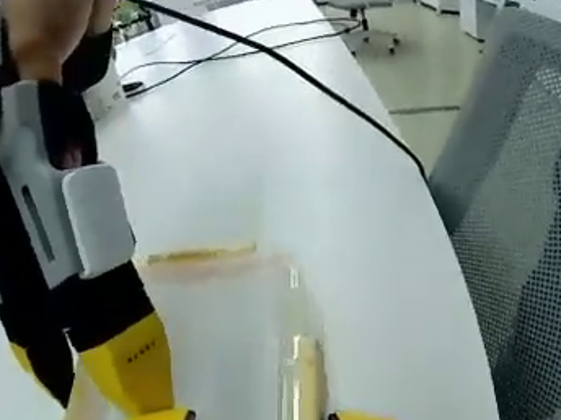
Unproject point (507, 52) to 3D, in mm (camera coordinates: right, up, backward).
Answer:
(160, 117, -187)

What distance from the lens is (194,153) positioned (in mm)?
410

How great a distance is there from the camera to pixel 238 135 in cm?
41.8

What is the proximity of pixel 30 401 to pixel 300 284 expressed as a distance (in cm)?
24.9

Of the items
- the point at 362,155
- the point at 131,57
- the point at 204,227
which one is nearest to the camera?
the point at 204,227

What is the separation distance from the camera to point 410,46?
9.530 ft

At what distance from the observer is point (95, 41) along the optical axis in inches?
5.31

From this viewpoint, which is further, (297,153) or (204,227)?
(297,153)

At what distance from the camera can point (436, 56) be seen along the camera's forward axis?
8.650 ft

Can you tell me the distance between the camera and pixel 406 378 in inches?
6.81

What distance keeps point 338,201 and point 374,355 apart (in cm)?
14.2

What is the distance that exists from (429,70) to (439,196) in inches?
103.78

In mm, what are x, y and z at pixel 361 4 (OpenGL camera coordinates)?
(675, 1728, -2441)

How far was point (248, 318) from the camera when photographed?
0.743 ft

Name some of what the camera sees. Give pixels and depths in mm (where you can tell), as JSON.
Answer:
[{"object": "white counter", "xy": [284, 147], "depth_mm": 375}, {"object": "yellow latch", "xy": [305, 406]}]

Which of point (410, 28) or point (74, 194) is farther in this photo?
point (410, 28)

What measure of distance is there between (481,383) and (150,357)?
0.18 m

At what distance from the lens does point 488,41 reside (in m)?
0.20
